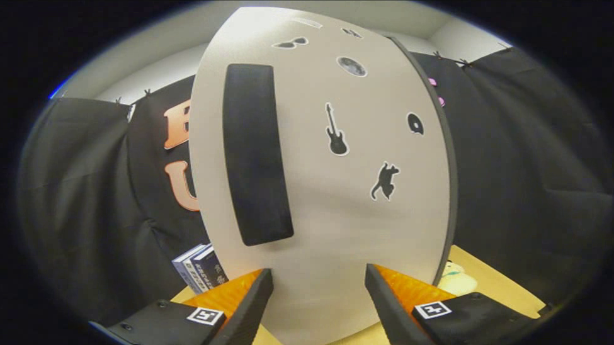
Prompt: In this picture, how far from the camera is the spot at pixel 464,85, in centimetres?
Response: 78.2

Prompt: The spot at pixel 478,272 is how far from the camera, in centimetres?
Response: 43.7

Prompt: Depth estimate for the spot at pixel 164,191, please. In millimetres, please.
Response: 977

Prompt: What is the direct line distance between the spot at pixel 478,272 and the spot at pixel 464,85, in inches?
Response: 41.3

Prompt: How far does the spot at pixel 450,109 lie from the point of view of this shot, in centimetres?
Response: 81.7

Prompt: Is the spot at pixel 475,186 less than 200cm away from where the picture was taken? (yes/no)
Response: yes

